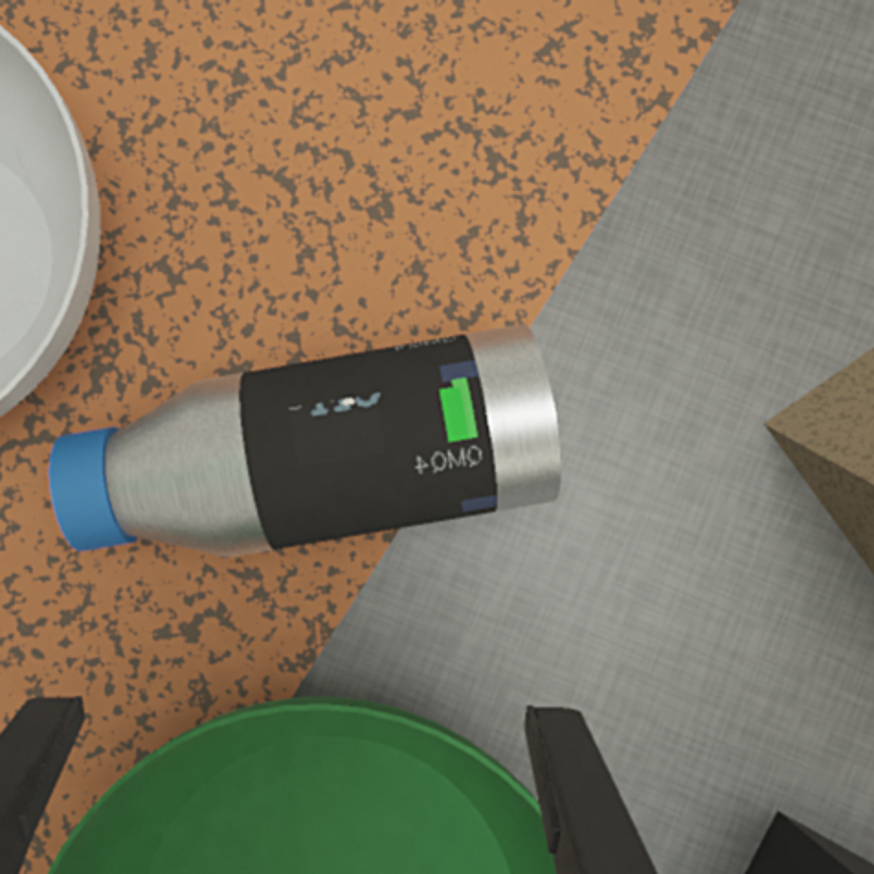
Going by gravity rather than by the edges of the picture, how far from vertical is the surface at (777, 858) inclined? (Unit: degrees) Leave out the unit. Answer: 0
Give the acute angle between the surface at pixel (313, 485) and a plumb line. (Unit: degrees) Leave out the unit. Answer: 67
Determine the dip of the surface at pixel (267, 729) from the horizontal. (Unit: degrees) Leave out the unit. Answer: 52
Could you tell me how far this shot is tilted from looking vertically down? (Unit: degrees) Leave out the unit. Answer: 5
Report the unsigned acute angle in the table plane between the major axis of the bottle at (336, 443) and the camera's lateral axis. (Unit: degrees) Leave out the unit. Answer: 10
